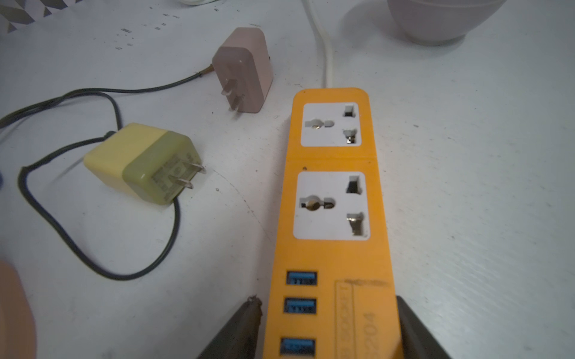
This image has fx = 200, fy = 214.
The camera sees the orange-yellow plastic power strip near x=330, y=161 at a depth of 10.9 cm.
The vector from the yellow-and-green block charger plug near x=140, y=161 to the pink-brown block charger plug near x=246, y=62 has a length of 9.1 cm.
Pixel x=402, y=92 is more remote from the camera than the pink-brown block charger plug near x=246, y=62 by 3.1 cm.
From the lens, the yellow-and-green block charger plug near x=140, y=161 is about 11.6 cm away.
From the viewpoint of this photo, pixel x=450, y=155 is 14.1 cm away.
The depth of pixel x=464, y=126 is 15.2 cm.
